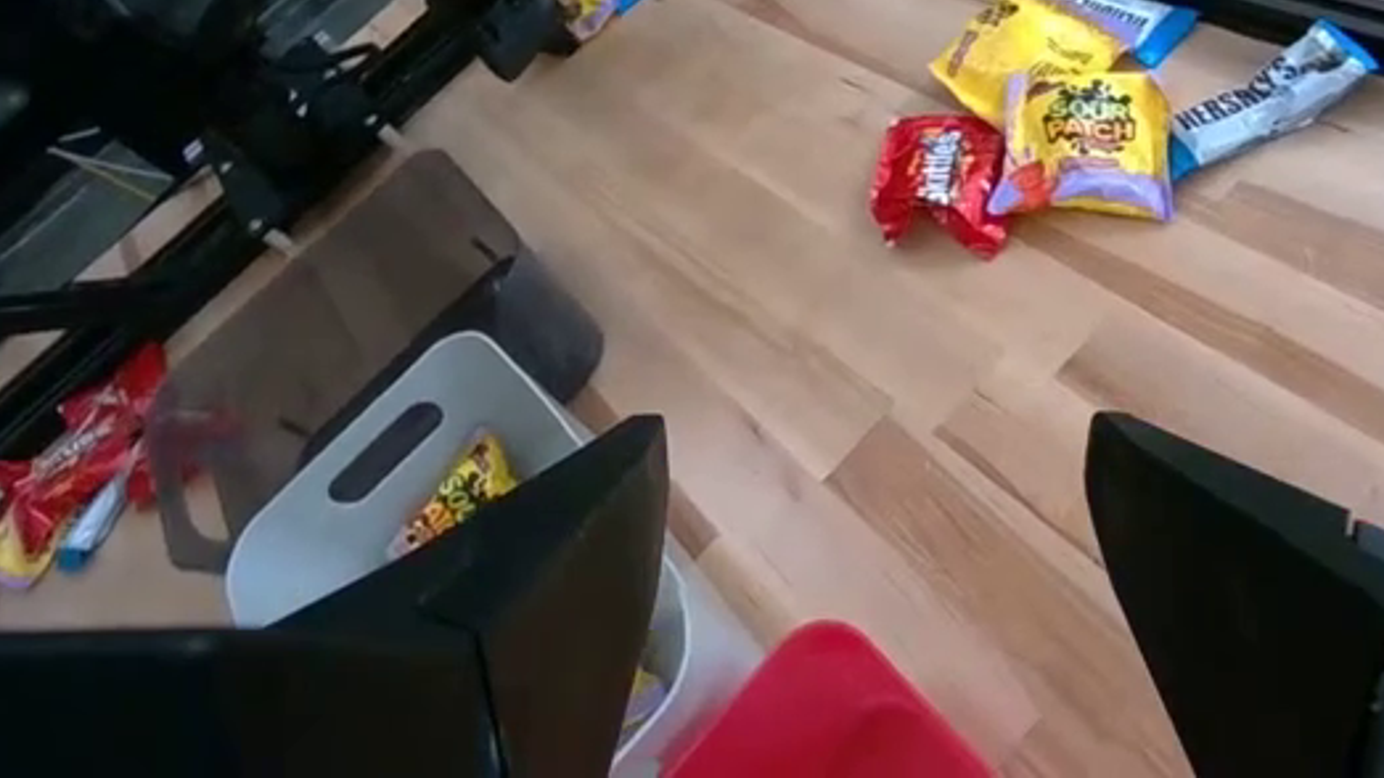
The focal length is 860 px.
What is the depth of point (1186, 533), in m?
0.082
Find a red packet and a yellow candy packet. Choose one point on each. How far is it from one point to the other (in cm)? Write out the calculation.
Red packet: pixel (935, 173), depth ~ 39.0 cm
Yellow candy packet: pixel (1088, 120), depth ~ 37.4 cm
Offset in the image plane ~ 6.8 cm
Depth offset = 39.0 - 37.4 = 1.6 cm
Distance = sqrt(offset in the image plane**2 + depth offset**2) = sqrt(6.8**2 + 1.6**2) = 7.0 cm
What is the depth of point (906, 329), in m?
0.373
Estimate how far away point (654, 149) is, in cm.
50.6
